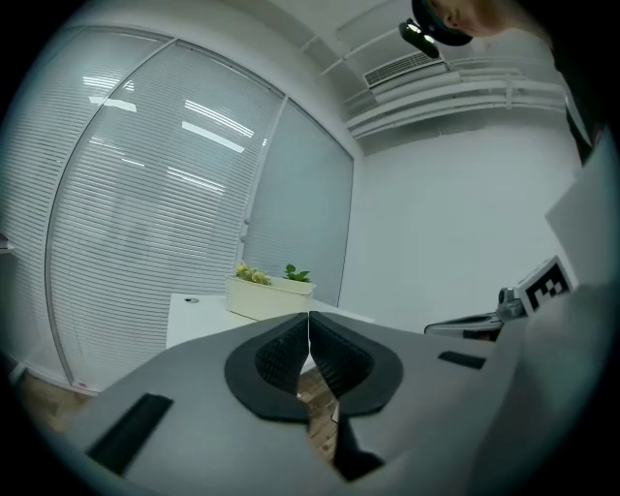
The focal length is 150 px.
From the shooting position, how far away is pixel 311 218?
47.76 inches

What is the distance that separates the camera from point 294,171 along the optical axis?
1.068 m

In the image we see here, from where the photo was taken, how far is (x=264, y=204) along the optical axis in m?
0.908

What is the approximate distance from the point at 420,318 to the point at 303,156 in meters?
1.832

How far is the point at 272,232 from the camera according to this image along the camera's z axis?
0.954 m

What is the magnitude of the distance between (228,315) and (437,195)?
6.537 feet

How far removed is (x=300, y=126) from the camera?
1.102 meters

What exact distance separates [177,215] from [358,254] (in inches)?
67.10

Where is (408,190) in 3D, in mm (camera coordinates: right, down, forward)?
(1138, -641, 1448)

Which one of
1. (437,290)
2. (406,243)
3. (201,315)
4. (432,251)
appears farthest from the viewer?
(406,243)

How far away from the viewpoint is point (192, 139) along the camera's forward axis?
21.98 inches

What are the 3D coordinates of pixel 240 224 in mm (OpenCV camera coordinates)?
(-405, -125, 803)

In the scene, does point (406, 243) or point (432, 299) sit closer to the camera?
point (432, 299)

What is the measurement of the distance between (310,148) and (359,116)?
999 mm

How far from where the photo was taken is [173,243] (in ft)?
1.820

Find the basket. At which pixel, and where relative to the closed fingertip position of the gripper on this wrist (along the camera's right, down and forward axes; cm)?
(270, 295), offset (-14.9, 12.8, 38.9)

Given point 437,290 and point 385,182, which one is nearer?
point 437,290

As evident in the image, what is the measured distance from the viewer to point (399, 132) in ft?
5.321
